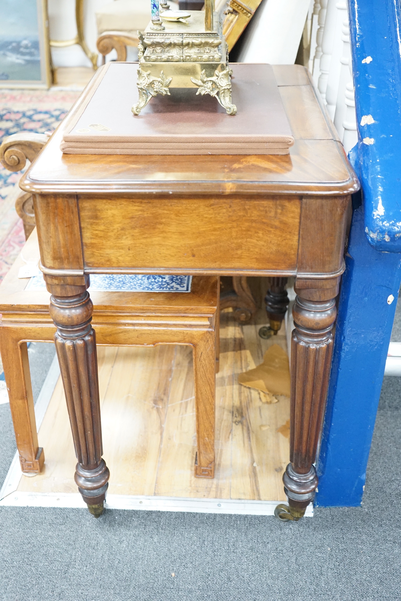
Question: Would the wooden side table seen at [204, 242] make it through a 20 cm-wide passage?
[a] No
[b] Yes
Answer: [a] No

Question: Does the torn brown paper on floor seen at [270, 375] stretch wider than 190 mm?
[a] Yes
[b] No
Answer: [b] No

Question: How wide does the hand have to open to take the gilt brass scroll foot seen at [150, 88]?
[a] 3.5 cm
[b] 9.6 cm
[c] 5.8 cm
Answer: [c] 5.8 cm

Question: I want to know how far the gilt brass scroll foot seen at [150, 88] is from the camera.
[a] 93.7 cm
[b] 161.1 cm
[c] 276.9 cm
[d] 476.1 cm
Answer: [b] 161.1 cm

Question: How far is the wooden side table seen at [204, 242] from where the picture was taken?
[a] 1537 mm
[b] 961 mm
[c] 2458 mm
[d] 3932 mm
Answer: [a] 1537 mm

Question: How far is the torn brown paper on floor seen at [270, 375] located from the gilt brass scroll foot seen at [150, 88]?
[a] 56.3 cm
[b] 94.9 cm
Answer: [b] 94.9 cm

